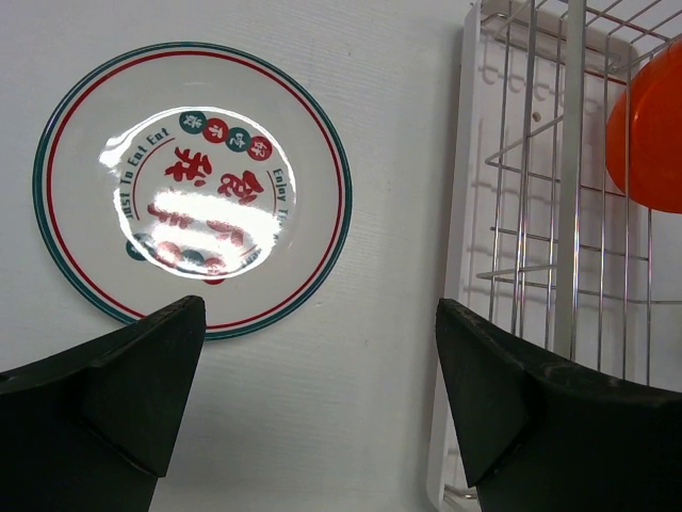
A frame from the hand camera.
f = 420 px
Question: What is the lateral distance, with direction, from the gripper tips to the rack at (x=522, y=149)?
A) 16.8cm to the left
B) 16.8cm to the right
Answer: B)

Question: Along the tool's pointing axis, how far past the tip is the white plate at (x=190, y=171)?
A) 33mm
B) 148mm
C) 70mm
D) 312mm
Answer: B)

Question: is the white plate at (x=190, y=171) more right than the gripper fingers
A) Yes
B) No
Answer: B)

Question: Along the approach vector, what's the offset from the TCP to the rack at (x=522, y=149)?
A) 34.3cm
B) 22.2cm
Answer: B)

